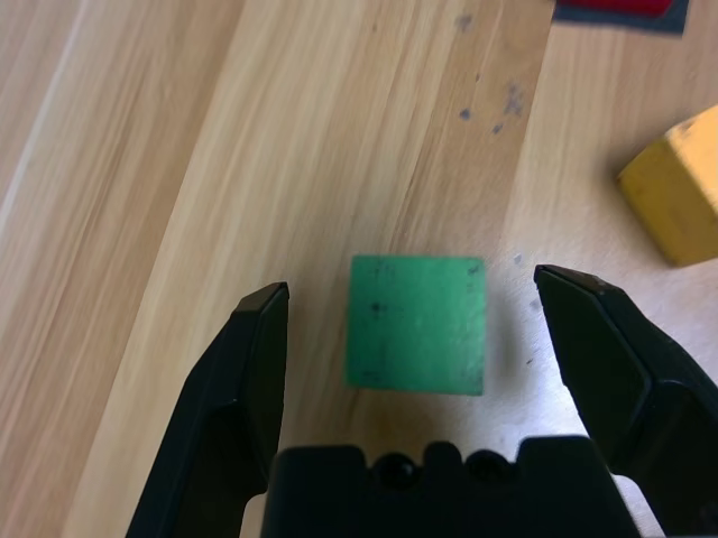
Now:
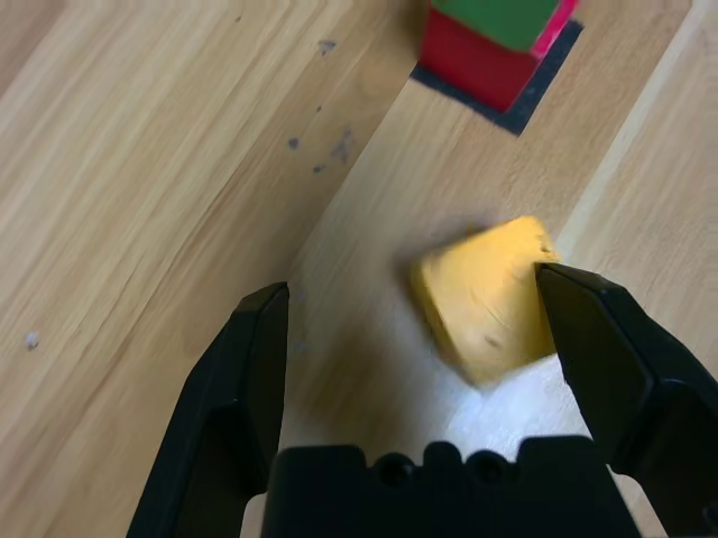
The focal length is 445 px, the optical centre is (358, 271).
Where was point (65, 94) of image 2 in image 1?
[243, 139]
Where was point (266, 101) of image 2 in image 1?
[426, 86]
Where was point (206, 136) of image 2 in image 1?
[381, 133]
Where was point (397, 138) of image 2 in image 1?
[562, 77]
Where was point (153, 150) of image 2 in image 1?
[336, 161]
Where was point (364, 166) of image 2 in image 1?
[540, 111]
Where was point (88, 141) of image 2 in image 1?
[275, 172]
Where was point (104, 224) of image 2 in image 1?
[314, 239]
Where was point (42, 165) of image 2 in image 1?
[241, 205]
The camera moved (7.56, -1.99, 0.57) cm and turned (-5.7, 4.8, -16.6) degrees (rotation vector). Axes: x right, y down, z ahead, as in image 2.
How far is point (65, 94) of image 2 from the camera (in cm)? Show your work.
In image 1: (243, 139)
Lens distortion: small
Without the rotation = (243, 139) rotated by (5.7, -4.8, 16.6) degrees = (250, 51)
Shift in x = 250 - 65 = 185 px
Pixels from centre = 250 - 358 = -108 px
Depth = (focal length × move right - pixels from centre × move ahead) / shift = (445 × 7.56 - (-108) × 0.57) / 185 = (3364.2 - (-61.56)) / 185 = 3425.76 / 185 = 18.5 cm
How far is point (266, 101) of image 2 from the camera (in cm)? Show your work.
In image 1: (426, 86)
Lens distortion: small
Without the rotation = (426, 86) rotated by (5.7, -4.8, 16.6) degrees = (449, 59)
Shift in x = 449 - 266 = 183 px
Pixels from centre = 449 - 358 = 91 px
Depth = (focal length × move right - pixels from centre × move ahead) / shift = (445 × 7.56 - 91 × 0.57) / 183 = (3364.2 - 51.87) / 183 = 3312.33 / 183 = 18.1 cm
